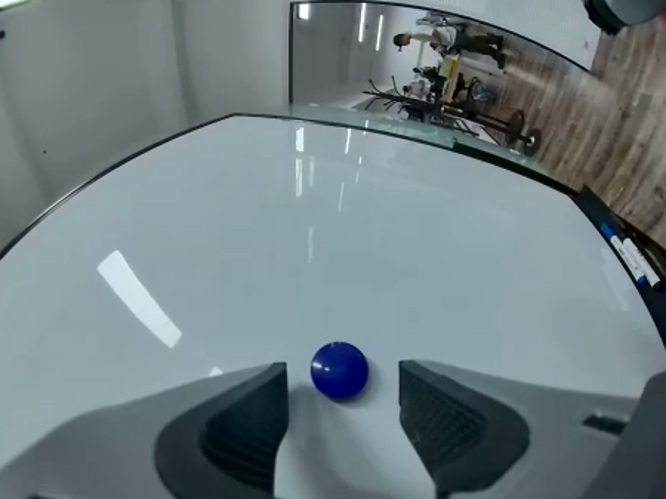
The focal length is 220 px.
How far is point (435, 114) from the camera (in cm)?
183.5
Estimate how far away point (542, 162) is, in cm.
153.6
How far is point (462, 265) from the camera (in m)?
0.19
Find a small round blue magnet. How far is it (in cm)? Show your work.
Location: (339, 372)
Opposite edges: (320, 391), (360, 351)
Apparent size = √((360 - 320)² + (391 - 351)²) = 57 px
Actual size ≈ 2.8 cm
Depth = focal length · actual size / apparent size = 220 · 2.8 / 57 = 10.8 cm
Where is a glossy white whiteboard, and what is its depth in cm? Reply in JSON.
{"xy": [318, 250], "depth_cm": 18.1}
